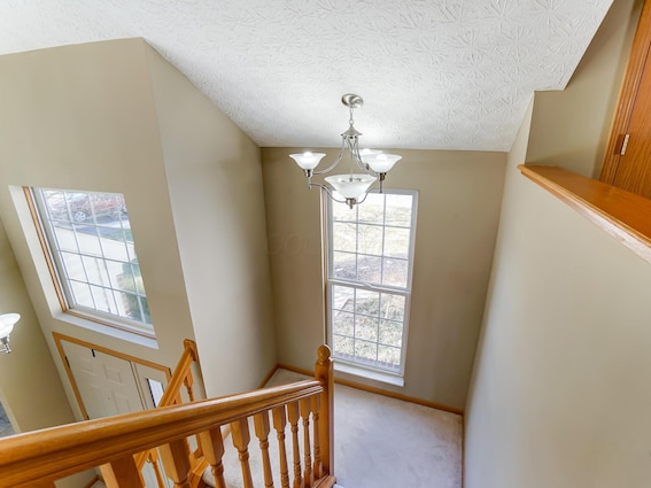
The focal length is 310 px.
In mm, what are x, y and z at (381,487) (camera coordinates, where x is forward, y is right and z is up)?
(2439, 448, -1916)

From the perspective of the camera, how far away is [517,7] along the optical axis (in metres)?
1.20

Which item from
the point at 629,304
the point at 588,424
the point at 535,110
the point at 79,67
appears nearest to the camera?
the point at 629,304

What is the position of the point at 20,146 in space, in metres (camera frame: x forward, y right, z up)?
(2.35, -2.20, 0.71)

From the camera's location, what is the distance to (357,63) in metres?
1.64

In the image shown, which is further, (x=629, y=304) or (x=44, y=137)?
(x=44, y=137)

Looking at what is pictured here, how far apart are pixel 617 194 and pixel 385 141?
1.72 meters

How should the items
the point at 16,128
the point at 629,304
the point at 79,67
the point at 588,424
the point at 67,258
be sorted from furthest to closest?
1. the point at 67,258
2. the point at 16,128
3. the point at 79,67
4. the point at 588,424
5. the point at 629,304

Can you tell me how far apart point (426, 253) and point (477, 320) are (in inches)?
28.6

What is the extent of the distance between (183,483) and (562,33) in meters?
2.04

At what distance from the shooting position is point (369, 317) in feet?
10.4

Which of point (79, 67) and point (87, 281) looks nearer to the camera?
point (79, 67)

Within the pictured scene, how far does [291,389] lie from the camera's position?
47.3 inches

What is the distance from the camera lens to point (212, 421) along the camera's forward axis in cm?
75

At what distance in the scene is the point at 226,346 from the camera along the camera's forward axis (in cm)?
276

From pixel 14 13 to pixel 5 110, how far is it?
0.88 m

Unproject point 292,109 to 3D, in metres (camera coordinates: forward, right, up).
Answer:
(2.18, -0.23, 0.93)

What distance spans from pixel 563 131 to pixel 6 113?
355 cm

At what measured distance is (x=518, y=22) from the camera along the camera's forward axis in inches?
49.5

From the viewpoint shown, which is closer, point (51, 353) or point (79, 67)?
point (79, 67)

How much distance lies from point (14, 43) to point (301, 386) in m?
2.61

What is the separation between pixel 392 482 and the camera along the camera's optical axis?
2466 mm

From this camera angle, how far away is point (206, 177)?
2.33m
